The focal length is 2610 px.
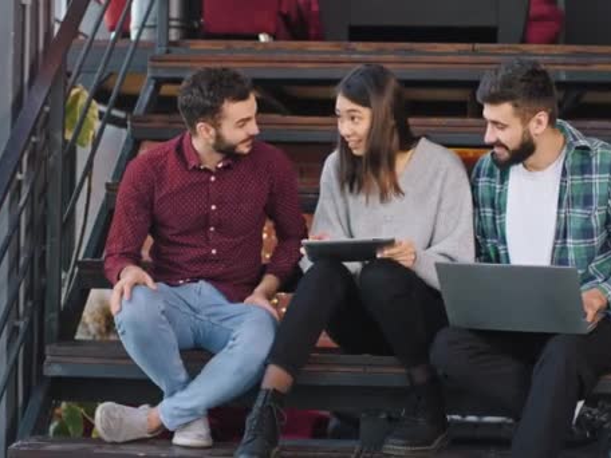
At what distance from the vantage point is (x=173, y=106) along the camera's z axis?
9.68 m

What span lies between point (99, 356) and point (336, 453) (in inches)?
24.4

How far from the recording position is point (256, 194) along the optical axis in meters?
6.04

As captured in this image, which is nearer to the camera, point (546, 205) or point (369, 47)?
point (546, 205)

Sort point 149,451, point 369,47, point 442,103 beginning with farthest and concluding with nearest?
point 442,103, point 369,47, point 149,451

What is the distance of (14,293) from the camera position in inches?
227

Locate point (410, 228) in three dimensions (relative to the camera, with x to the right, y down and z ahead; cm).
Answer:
(24, 0, 587)

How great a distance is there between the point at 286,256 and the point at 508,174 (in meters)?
0.58

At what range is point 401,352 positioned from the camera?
18.0ft

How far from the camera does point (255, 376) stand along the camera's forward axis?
5505mm

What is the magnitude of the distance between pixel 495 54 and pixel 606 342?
2445 mm

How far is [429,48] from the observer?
303 inches

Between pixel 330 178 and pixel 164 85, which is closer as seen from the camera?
pixel 330 178

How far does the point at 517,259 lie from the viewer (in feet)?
18.8

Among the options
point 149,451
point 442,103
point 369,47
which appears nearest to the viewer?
point 149,451

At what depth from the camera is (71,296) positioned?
249 inches

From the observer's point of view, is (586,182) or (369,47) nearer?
(586,182)

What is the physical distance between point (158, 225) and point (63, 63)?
46 centimetres

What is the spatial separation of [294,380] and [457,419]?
0.96m

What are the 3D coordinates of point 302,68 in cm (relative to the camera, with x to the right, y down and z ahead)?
(-1, -46, 757)

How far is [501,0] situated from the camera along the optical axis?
27.8ft

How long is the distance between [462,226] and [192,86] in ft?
2.32

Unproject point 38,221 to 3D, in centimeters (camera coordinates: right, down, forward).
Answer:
(-62, -2, 606)
